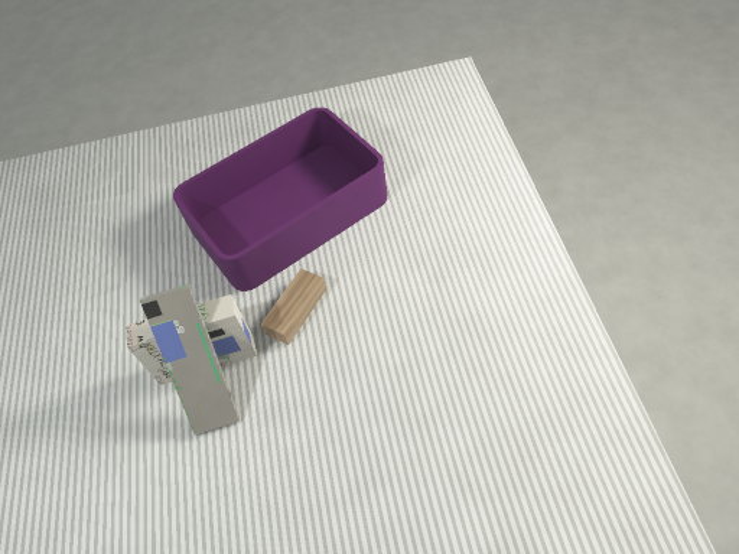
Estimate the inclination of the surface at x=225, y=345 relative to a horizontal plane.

Around 90°.

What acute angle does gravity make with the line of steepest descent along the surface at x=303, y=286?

Around 90°.

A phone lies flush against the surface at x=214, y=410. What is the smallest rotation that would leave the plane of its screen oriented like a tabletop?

Around 54°.

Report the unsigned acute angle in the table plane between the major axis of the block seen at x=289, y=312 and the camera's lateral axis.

Around 61°.

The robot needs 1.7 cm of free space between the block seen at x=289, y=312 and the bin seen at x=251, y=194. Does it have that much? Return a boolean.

True

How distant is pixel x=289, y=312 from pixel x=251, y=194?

Around 26.5 cm.

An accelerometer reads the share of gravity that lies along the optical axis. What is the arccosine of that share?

Around 35°.

